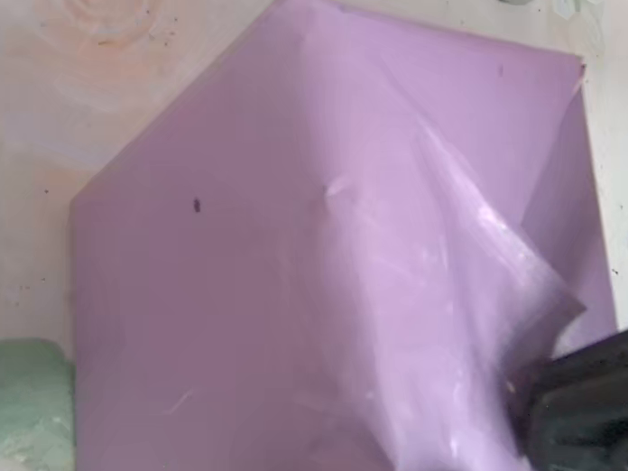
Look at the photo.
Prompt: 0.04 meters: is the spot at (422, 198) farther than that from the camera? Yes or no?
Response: yes

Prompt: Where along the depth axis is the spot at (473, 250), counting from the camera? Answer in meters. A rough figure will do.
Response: 0.10 meters

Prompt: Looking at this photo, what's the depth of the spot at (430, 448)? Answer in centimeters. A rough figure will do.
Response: 9 centimeters

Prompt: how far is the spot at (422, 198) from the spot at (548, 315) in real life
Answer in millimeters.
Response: 35 millimeters

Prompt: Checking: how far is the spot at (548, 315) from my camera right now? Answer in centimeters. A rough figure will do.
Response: 11 centimeters

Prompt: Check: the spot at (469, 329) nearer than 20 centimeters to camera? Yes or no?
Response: yes

